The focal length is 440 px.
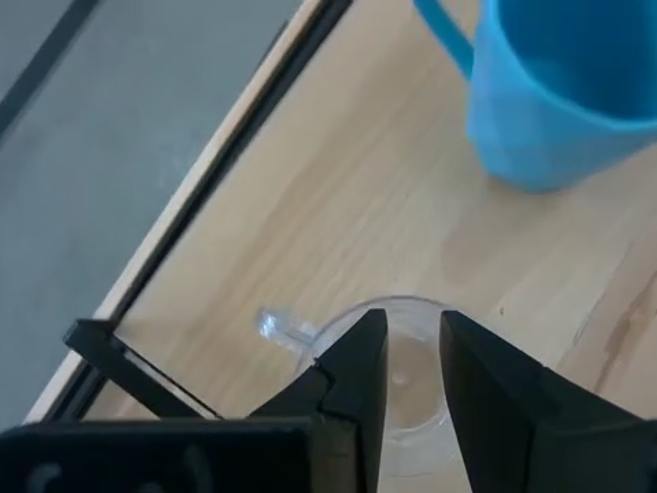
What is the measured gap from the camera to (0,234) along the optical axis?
1245 mm

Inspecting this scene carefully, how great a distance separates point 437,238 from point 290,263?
76mm

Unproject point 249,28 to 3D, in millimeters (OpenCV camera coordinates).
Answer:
(-214, -601, 1248)

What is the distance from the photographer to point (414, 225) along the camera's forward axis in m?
0.225

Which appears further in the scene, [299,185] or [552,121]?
[299,185]

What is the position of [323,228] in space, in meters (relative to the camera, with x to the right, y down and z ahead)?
(-0.002, -0.009, 0.230)

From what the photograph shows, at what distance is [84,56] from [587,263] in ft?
4.831

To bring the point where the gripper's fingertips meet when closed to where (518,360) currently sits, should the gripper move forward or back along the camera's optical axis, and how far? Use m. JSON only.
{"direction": "back", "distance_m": 0.034}

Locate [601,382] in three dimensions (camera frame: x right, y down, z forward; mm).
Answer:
(219, 109, 332)

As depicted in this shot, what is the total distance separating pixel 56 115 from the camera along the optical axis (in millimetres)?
1289

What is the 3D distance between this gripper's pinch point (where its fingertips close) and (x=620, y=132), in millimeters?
90

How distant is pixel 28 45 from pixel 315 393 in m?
1.645

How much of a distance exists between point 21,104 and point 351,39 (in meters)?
1.397

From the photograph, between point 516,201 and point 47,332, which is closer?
point 516,201

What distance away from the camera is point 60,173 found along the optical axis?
4.112ft

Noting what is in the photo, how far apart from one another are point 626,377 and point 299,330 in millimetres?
281

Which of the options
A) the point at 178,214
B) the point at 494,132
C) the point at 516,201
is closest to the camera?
the point at 494,132

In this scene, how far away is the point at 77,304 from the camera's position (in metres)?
1.178

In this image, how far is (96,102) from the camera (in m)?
1.278

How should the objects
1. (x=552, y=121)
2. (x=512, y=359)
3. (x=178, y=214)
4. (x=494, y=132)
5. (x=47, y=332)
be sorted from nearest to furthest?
(x=512, y=359) → (x=552, y=121) → (x=494, y=132) → (x=178, y=214) → (x=47, y=332)

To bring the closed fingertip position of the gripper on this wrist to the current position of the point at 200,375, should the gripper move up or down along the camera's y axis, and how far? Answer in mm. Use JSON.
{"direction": "down", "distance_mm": 45}

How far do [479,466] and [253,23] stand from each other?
1363mm

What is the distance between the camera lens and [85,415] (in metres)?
0.372

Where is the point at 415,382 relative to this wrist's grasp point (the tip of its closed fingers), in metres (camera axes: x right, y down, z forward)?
(0.020, 0.044, 0.098)

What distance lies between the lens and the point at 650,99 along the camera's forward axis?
167 millimetres

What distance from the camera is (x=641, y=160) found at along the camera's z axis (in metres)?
0.215

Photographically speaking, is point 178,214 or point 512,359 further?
point 178,214
